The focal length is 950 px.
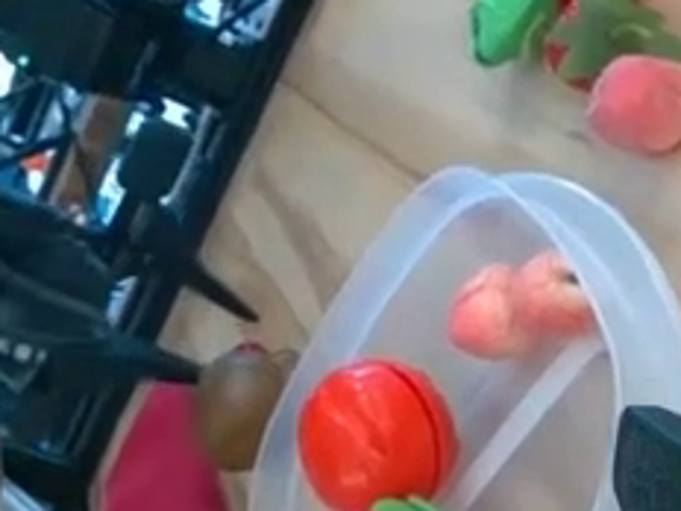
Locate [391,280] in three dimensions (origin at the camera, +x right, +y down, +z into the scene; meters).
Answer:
(0.017, 0.009, 0.341)

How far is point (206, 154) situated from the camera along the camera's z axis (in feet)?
2.434

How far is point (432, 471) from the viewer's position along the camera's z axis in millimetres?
314

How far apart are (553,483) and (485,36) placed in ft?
0.592

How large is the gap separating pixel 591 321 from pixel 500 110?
14.4cm

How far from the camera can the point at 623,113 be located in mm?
304

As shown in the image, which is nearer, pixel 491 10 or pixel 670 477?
pixel 670 477

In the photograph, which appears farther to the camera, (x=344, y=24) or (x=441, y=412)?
(x=344, y=24)

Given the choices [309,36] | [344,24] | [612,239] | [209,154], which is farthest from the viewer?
[209,154]

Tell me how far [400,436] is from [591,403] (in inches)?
2.39

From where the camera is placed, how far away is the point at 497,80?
42.4cm

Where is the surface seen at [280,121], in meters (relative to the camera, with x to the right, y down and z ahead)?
(-0.044, -0.093, 0.674)

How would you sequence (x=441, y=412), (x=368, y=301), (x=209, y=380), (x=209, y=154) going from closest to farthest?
(x=441, y=412) → (x=368, y=301) → (x=209, y=380) → (x=209, y=154)

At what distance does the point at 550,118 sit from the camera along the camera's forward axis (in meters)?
0.376

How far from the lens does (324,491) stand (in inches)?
12.84

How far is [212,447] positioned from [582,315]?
232mm

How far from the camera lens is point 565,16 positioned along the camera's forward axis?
334mm

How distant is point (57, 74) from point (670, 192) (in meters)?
0.480

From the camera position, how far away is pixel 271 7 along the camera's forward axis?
0.727 metres

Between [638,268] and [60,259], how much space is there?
0.973ft

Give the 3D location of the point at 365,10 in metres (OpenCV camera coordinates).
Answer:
(0.014, -0.153, 0.607)

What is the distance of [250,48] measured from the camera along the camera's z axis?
717 mm

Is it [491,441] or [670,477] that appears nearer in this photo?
[670,477]
